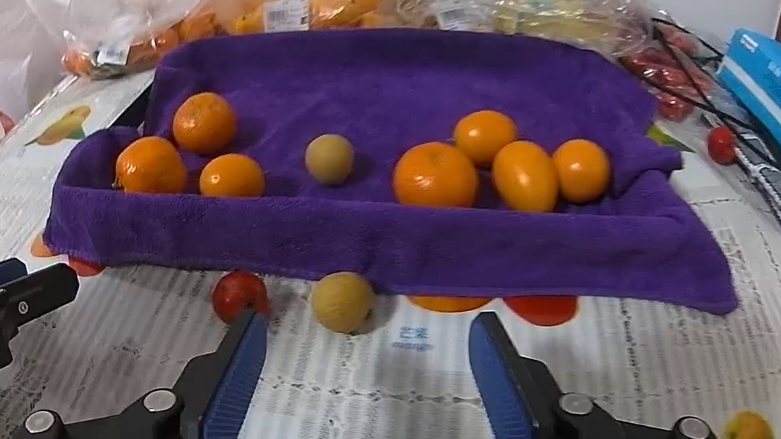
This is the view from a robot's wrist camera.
direction to move the small red fruit at (239,295) to reach the purple towel at (393,76), left or right: right
Camera depth of the purple towel at (393,76) relative to the tan round fruit at (329,159): farther.
the purple towel at (393,76) is the destination; in depth from the camera, the small red fruit at (239,295) goes farther
the on-screen vertical direction for getting the purple towel at (393,76) to the tan round fruit at (329,159) is down
Considering only the image's vertical axis, the way the tan round fruit at (329,159) lies from the small red fruit at (239,295) is up.
